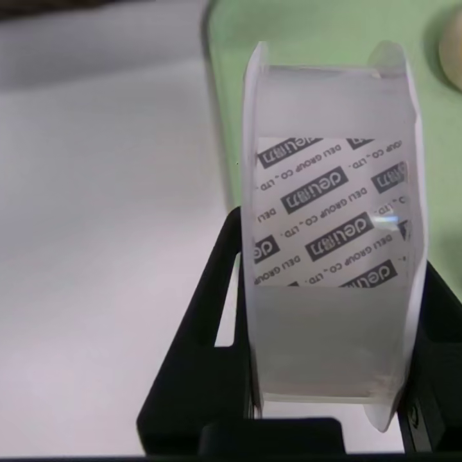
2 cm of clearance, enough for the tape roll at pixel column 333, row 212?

no

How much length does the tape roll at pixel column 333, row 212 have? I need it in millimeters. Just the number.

76

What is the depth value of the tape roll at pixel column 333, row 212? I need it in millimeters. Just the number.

81

